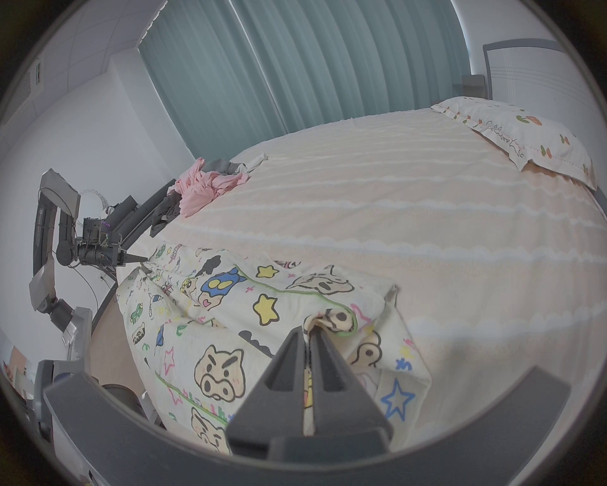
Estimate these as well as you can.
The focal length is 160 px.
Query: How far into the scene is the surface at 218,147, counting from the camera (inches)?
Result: ~72in
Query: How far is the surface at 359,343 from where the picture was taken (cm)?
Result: ~9cm
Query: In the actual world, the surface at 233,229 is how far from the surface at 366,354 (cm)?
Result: ~30cm
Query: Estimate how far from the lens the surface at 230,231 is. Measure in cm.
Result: ~30cm
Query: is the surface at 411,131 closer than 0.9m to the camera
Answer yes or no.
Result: yes
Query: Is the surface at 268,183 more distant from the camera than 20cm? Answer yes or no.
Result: yes
